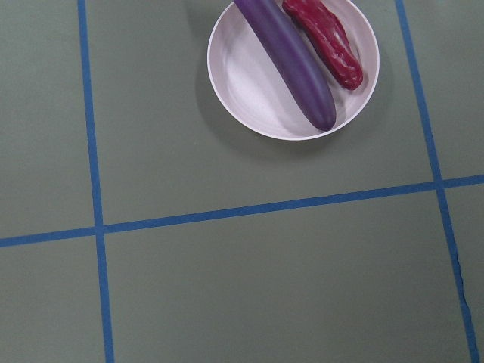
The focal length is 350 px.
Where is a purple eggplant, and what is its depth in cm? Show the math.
Location: (273, 26)
Edge pixels: (276, 68), (308, 48)
Size in the image = √((308 − 276)² + (68 − 48)²) = 38 px
Real size ≈ 4.0 cm
Depth = focal length × real size / size in the image = 350 × 4.0 / 38 = 36.8 cm
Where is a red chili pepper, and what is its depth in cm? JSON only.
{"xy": [323, 28], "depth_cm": 40.1}
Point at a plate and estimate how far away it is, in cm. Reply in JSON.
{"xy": [247, 83], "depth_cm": 42.7}
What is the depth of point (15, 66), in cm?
44.3
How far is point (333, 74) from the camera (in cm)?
40.9
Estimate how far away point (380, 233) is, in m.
0.406
